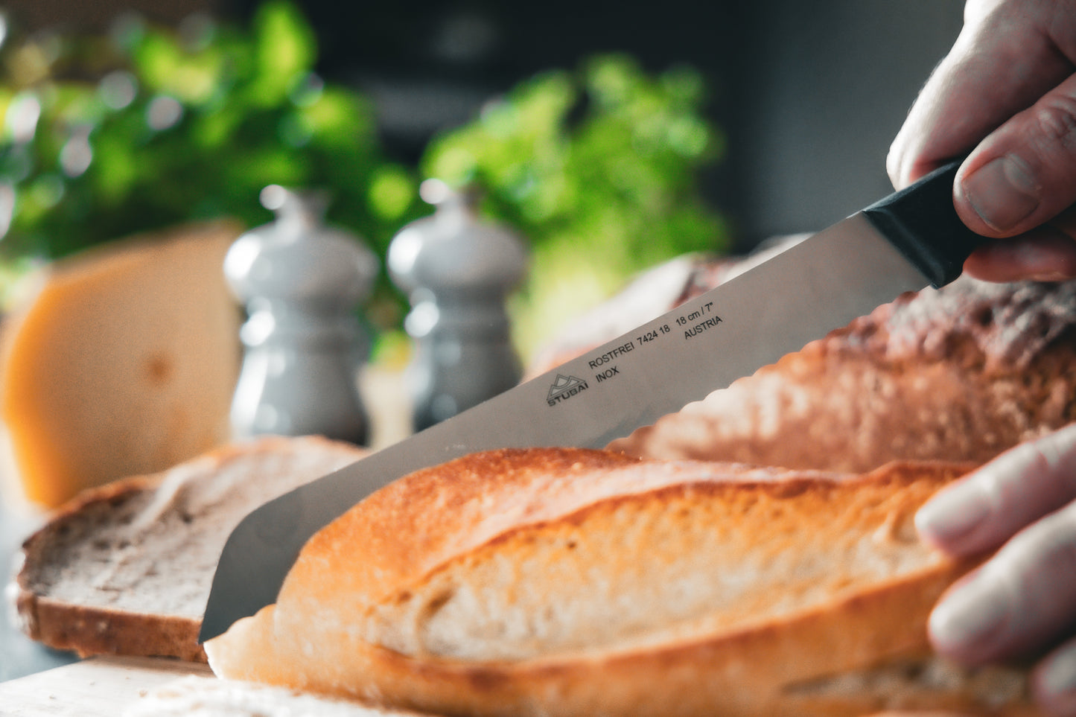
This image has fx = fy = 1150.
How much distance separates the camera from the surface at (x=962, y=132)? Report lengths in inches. 11.9 inches
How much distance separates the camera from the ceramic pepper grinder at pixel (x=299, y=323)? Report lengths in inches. 16.5 inches
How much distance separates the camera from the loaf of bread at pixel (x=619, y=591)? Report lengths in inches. 9.4 inches
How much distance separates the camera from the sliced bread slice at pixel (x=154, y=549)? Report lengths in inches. 12.8 inches
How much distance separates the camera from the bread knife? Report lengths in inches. 10.6 inches
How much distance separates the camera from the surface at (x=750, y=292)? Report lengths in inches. 10.7 inches
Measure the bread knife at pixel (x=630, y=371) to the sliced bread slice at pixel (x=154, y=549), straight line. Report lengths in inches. 5.9 inches
